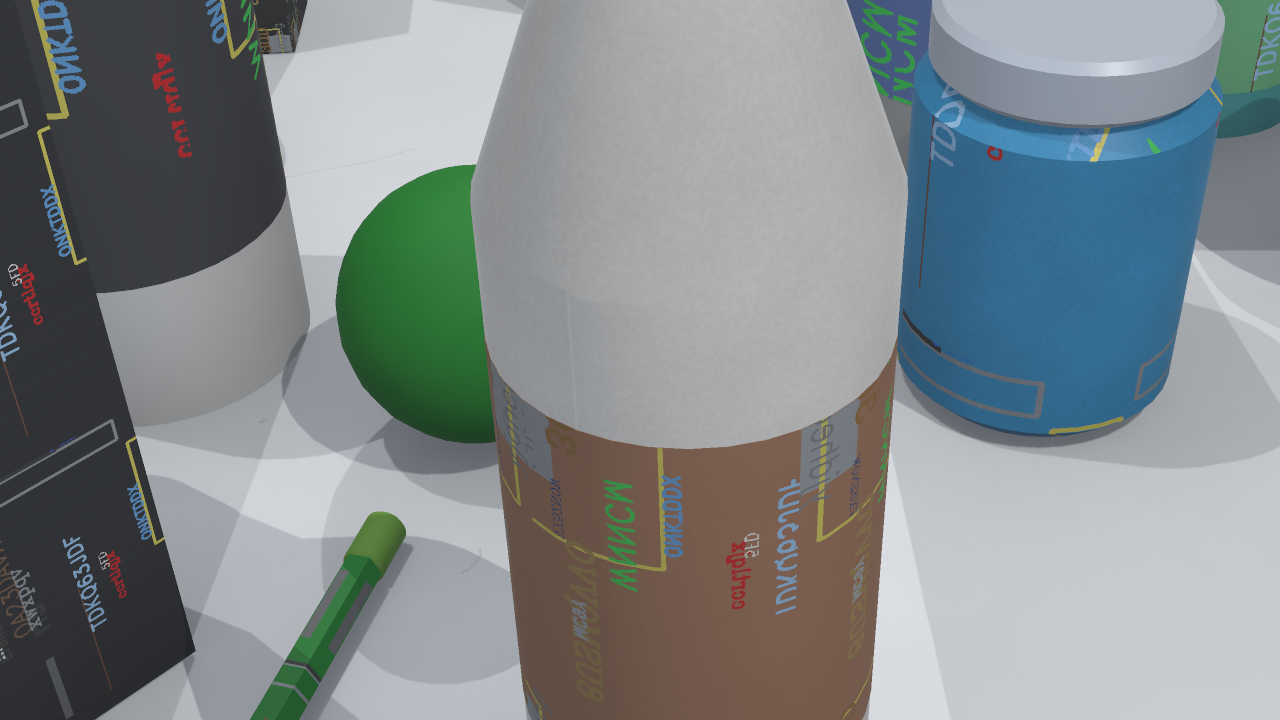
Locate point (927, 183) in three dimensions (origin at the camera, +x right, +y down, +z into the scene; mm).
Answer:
(64, -39, 373)

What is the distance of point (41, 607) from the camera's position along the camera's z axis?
315 millimetres

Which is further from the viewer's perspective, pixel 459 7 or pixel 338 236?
pixel 459 7

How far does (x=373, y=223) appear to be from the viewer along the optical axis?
1.233 ft

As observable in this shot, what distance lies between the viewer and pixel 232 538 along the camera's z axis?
37.9cm

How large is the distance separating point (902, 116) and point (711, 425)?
248 mm

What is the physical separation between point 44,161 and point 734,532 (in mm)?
133

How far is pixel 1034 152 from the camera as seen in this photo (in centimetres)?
34.8

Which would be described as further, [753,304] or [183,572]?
[183,572]

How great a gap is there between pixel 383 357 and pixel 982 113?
13.9 centimetres

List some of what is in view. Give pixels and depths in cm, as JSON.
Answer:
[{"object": "jar", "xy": [1055, 205], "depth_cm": 35.3}]

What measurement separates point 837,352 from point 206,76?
0.204m

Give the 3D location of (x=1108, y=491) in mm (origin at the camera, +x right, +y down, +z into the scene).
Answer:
(106, 30, 382)

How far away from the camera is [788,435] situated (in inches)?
8.82

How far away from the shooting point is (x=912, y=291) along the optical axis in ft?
1.294

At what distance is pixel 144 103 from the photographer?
0.364 meters

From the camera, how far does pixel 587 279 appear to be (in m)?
0.210

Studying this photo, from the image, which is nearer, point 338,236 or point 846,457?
point 846,457
